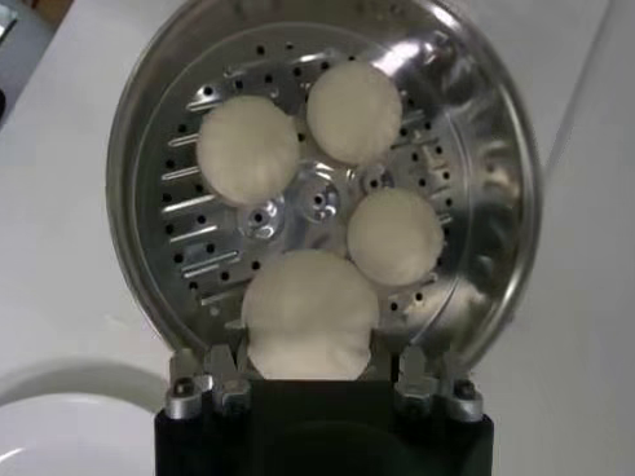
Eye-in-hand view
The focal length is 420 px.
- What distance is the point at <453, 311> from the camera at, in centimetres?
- ~34.0 cm.
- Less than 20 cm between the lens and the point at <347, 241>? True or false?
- False.
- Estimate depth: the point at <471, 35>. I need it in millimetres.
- ~304 mm.
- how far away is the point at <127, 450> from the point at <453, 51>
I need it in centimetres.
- ~47.0 cm.
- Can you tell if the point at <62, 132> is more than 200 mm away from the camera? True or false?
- True.
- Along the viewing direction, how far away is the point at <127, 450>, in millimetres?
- ~415 mm.
